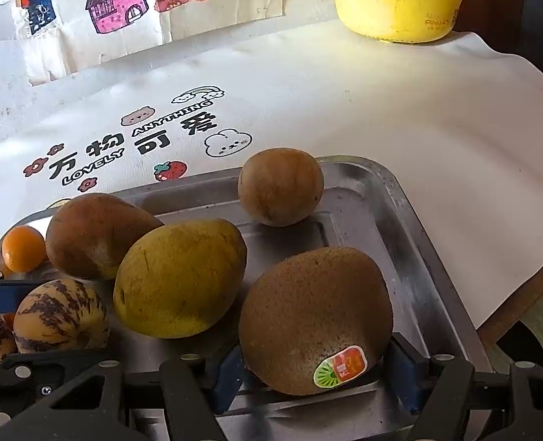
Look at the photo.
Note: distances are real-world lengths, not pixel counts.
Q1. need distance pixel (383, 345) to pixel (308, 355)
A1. 2.7 centimeters

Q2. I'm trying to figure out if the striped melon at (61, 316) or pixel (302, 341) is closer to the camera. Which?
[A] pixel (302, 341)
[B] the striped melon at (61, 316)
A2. [A] pixel (302, 341)

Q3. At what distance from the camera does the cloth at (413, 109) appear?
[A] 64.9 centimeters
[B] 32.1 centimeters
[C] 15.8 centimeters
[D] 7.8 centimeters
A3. [B] 32.1 centimeters

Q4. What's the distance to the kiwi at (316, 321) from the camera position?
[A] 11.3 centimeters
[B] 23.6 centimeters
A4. [A] 11.3 centimeters

